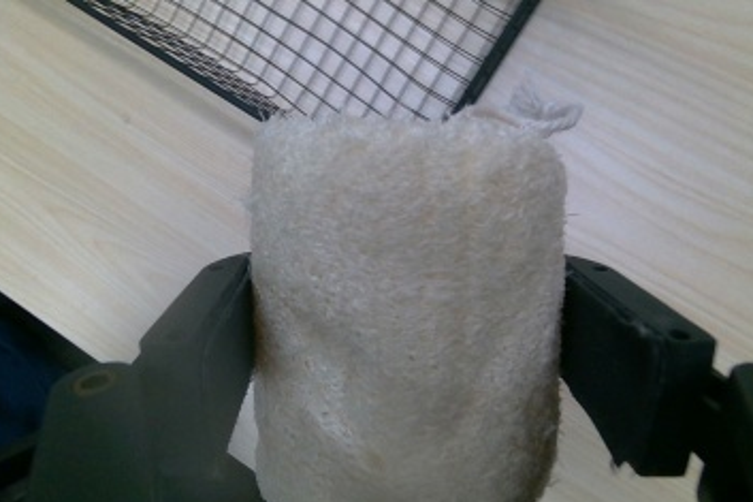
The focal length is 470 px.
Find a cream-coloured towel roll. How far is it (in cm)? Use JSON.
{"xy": [404, 321], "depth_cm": 7.4}
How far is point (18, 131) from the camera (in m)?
0.302
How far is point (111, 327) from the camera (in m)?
0.303
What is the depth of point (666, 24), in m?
0.226
